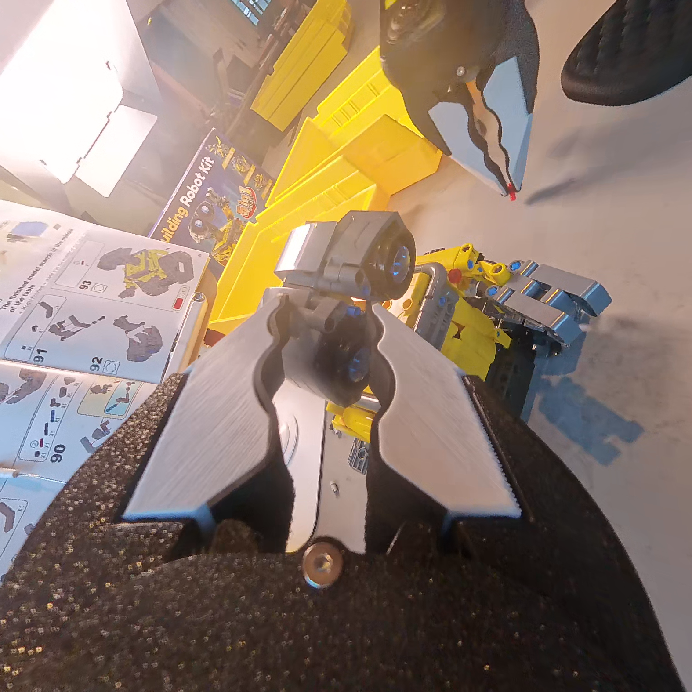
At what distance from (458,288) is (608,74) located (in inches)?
9.85

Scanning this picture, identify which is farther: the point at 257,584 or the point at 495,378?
the point at 495,378

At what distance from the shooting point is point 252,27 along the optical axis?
4.106 meters

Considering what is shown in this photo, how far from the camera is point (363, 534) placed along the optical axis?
29.1 centimetres

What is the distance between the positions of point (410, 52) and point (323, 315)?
163 millimetres

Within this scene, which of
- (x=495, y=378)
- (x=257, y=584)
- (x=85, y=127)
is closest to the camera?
(x=257, y=584)

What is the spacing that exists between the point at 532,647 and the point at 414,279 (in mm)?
171

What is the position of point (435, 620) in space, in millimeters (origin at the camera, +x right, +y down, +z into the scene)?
(12, 36, 48)

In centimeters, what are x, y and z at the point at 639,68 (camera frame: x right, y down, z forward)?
(21.9, -20.8, 27.0)

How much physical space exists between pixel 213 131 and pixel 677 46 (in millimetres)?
642

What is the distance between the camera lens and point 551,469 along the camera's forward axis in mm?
73

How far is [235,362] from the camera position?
9.9 cm

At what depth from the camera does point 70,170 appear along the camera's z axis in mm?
596

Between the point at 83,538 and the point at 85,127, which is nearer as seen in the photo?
the point at 83,538

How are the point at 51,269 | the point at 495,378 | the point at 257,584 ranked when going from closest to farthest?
the point at 257,584, the point at 495,378, the point at 51,269

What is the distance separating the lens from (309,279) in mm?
151

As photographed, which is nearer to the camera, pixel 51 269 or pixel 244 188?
pixel 51 269

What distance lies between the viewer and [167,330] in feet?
1.100

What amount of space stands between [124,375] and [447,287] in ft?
0.910

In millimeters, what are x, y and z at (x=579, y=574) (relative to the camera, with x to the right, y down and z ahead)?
(36, 35, 57)

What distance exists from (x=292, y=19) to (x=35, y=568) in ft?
15.531

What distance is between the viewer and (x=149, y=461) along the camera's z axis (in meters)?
0.070

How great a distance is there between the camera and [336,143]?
0.666 meters
